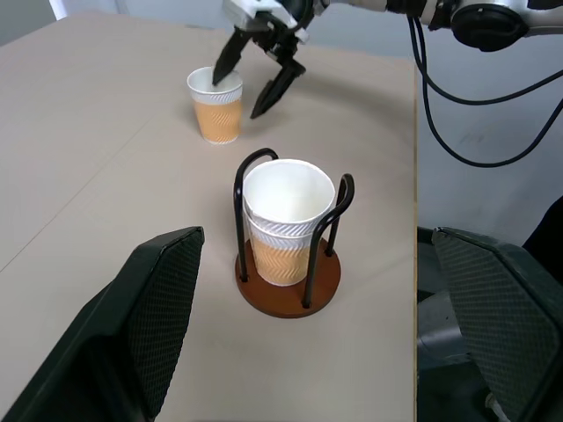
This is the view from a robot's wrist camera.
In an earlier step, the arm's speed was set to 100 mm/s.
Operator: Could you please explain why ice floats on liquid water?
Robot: Ice is less dense than liquid water because water expands as it freezes.
Operator: Estimate depth: the surface at (533, 277). Use cm.
Robot: I'd estimate 6.8 centimetres.
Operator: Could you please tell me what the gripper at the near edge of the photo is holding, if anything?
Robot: Nothing; its jaws are open.
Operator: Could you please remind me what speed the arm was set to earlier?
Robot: 100 mm/s
Operator: camera-to-lone cup near (216, 105) minus camera-to-holder near (286, 302), in cm?
Robot: It's 11.6 centimetres farther away.
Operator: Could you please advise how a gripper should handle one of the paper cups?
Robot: Grip it gently around the side so that the thin paper wall isn't crushed.
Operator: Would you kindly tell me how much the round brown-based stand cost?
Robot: I can't tell its price from a photo.
